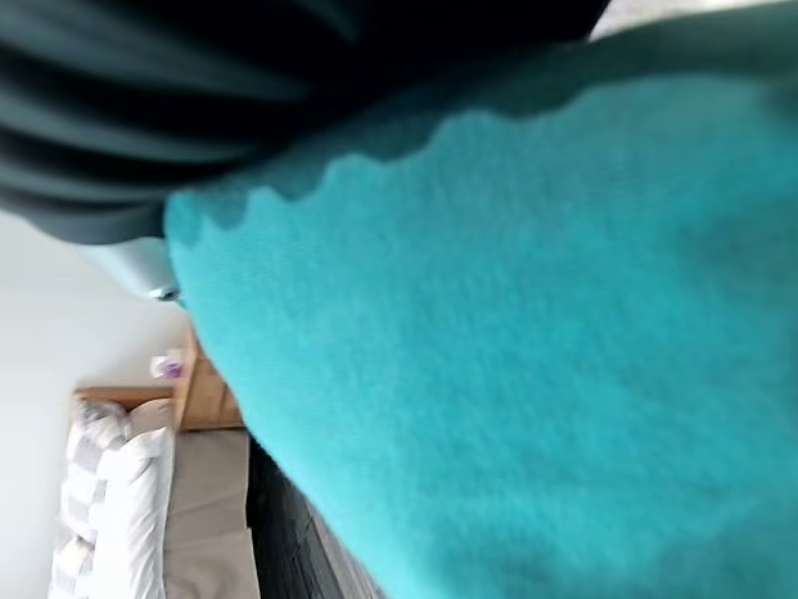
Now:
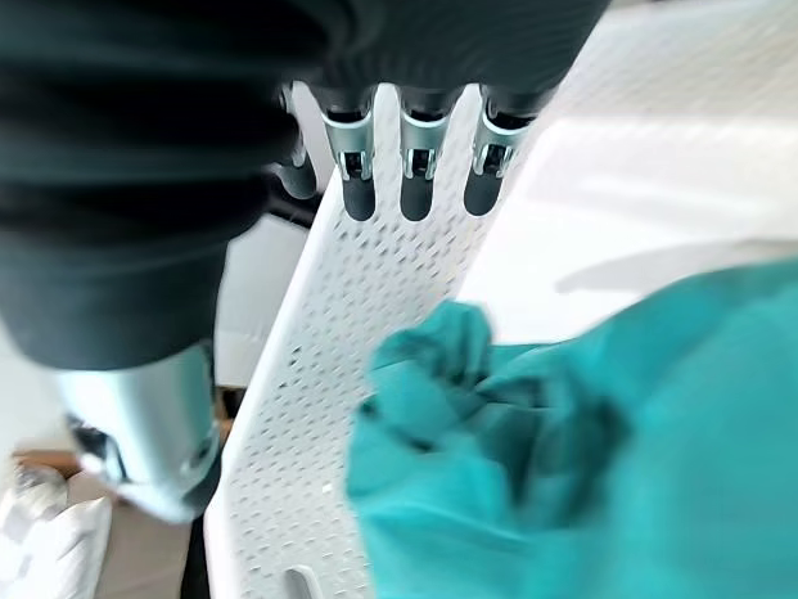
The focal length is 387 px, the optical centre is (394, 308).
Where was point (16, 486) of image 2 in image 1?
[82, 419]
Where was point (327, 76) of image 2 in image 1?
on the gripper
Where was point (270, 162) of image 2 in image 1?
on the gripper
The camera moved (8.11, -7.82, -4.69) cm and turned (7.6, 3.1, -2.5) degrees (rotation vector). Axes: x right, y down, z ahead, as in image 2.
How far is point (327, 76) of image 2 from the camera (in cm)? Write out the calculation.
In image 1: it moves with the camera, so can't triangulate
Depth ≈ 6.6 cm
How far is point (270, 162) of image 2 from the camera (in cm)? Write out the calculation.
In image 1: it moves with the camera, so can't triangulate
Depth ≈ 6.4 cm
